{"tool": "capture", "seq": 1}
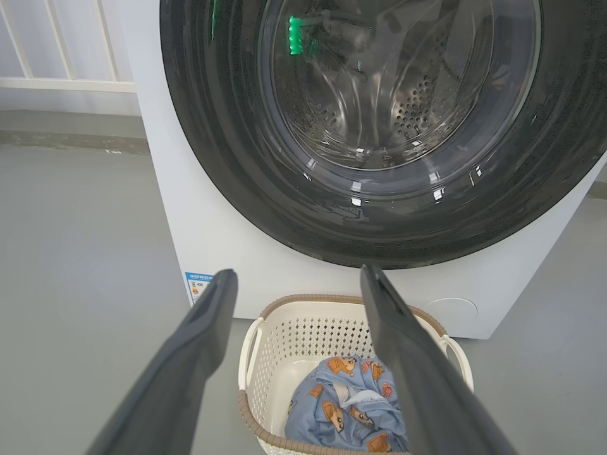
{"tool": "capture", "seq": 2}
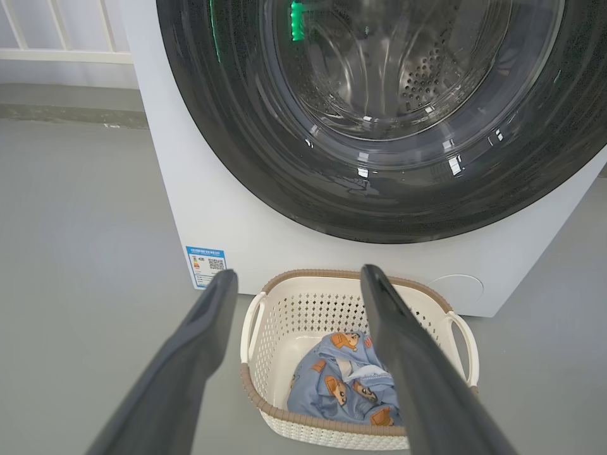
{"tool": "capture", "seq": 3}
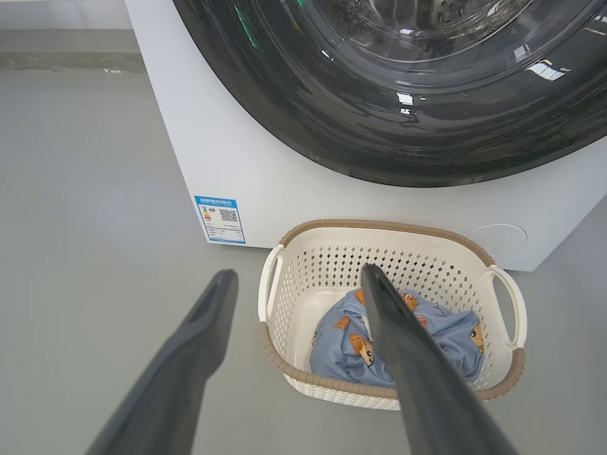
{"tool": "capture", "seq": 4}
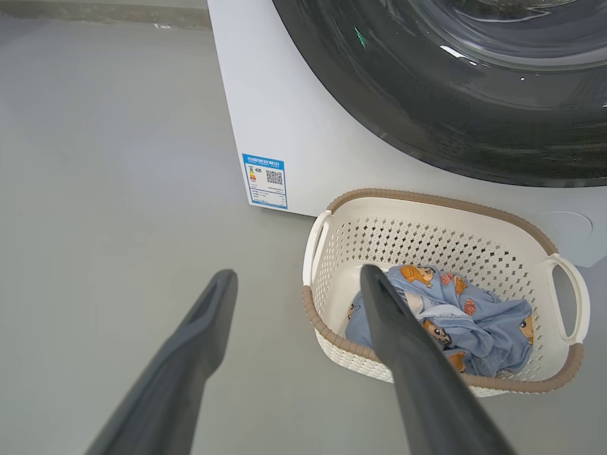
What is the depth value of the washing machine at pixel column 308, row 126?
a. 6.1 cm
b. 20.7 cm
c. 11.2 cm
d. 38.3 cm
d
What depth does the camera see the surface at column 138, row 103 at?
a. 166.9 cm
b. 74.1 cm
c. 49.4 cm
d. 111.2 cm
b
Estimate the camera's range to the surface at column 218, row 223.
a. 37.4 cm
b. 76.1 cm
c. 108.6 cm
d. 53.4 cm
d
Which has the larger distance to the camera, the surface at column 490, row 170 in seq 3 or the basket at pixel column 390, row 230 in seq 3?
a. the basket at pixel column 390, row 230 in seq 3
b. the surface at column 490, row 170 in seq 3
a
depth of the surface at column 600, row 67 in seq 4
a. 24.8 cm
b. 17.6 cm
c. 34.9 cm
a
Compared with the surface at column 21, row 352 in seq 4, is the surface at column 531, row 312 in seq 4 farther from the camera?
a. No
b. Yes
a
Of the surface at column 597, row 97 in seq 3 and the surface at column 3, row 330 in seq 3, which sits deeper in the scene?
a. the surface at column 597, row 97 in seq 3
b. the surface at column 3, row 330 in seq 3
b
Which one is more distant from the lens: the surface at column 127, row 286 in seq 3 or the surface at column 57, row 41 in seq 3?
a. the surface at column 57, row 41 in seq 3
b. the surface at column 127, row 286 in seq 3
a
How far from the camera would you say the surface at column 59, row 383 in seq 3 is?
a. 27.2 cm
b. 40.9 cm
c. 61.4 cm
b
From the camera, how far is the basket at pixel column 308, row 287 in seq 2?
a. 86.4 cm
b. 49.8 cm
b
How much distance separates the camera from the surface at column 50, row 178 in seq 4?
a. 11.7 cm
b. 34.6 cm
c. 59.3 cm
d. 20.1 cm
c
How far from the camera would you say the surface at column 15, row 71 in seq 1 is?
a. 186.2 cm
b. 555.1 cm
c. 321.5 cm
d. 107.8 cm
d
